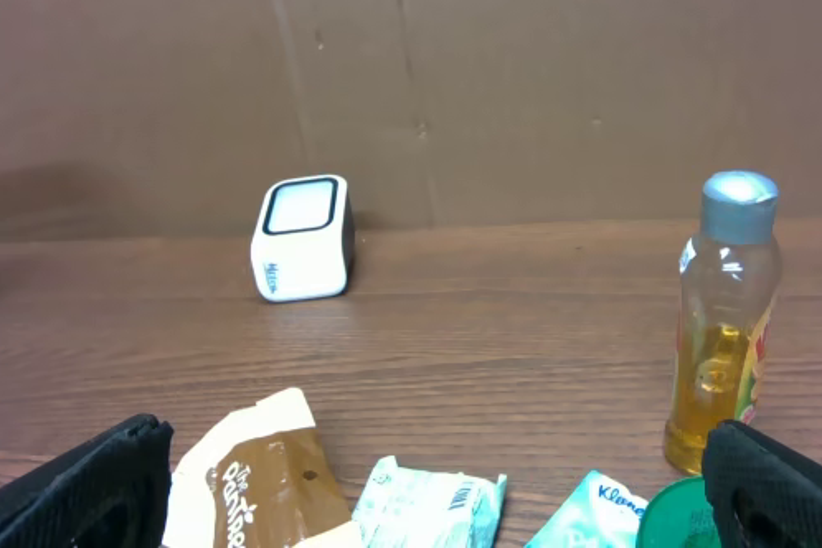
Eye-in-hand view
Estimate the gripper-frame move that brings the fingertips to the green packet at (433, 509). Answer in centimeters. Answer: The gripper should go 1 centimeter left, 16 centimeters down and 12 centimeters forward.
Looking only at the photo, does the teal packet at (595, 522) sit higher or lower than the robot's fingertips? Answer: The teal packet at (595, 522) is lower in the photo.
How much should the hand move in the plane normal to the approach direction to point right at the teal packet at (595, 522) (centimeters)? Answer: The sideways and vertical offset from the gripper's axis to the teal packet at (595, 522) is 7 centimeters right and 15 centimeters down.
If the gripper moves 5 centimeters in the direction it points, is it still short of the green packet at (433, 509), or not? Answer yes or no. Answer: Yes
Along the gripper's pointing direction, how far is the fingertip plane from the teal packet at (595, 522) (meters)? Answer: Roughly 0.10 meters ahead of the tips.
